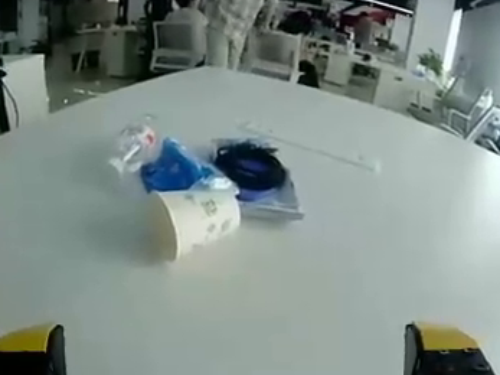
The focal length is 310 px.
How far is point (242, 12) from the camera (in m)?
1.777
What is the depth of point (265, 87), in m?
1.006
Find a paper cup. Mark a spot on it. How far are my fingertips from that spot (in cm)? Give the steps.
Where the fingertips would meet: at (257, 323), depth ≈ 12.8 cm
Paper cup: at (190, 218), depth ≈ 29.2 cm
Forward = object depth - fingertip depth = 29.2 - 12.8 = 16.4 cm
Right of the fingertips ≈ -5.1 cm
Down from the fingertips ≈ -3.6 cm
Total distance = sqrt(forward^2 + right^2 + down^2) = sqrt(16.4^2 + (-5.1)^2 + (-3.6)^2) = 17.5 cm
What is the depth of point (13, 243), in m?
0.292
